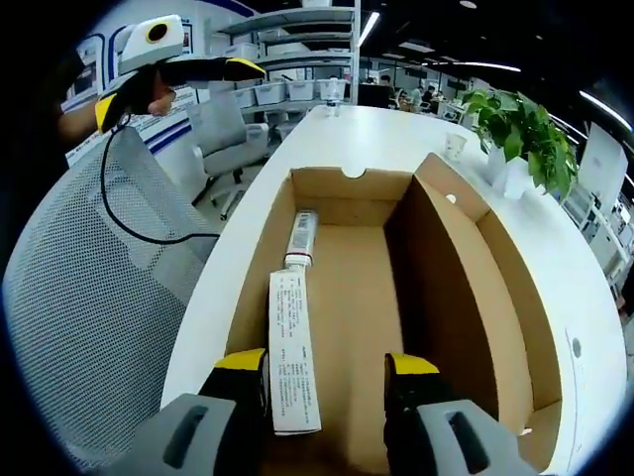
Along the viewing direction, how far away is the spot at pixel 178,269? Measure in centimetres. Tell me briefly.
The spot at pixel 178,269 has a depth from the camera of 23.0 centimetres.
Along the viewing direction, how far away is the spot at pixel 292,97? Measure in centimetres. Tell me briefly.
The spot at pixel 292,97 has a depth from the camera of 172.9 centimetres.
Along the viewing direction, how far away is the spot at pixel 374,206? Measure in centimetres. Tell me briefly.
The spot at pixel 374,206 has a depth from the camera of 26.8 centimetres.
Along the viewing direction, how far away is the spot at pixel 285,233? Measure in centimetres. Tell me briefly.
The spot at pixel 285,233 has a depth from the camera of 22.6 centimetres.
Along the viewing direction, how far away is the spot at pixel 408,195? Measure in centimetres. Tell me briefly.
The spot at pixel 408,195 has a depth from the camera of 24.0 centimetres.
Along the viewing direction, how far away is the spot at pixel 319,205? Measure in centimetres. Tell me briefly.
The spot at pixel 319,205 has a depth from the camera of 27.1 centimetres.
